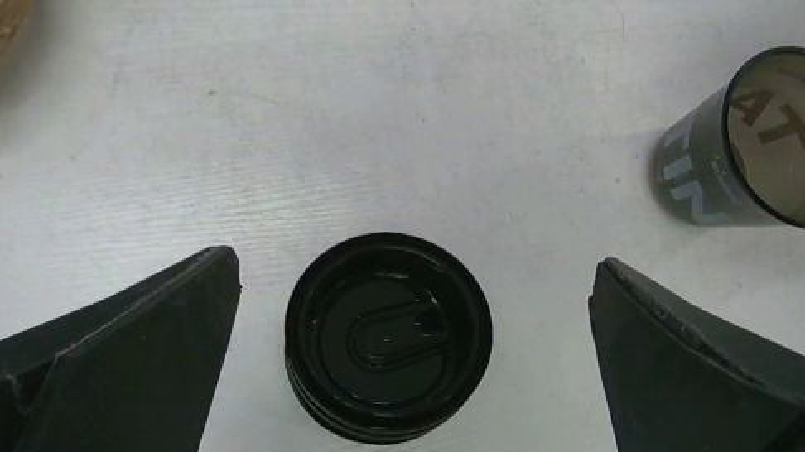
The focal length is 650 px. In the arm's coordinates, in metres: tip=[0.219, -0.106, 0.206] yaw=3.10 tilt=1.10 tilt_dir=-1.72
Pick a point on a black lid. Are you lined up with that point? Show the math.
Black lid: at (388, 313)
Going straight down, the gripper lands at: (353, 297)
Offset right in the picture ≈ 0.016 m
Offset up in the picture ≈ -0.007 m
Picture right, in the arm's axes = (cos(yaw), sin(yaw)) = (cos(3.10), sin(3.10)) = (-0.999, 0.042)
Picture up, in the arm's axes = (-sin(yaw), cos(yaw)) = (-0.042, -0.999)
Move = offset right × picture right + offset up × picture up = 0.016 × (-0.999, 0.042) + (-0.007) × (-0.042, -0.999) = (-0.016, 0.008) m
Goal = tip + move = (0.219, -0.106) + (-0.016, 0.008) = (0.203, -0.098) m
Length of the move = √((-0.016)² + 0.008²) = 0.018 m
Lined up (within 0.02 m)? 0.018 < 0.02, so yes
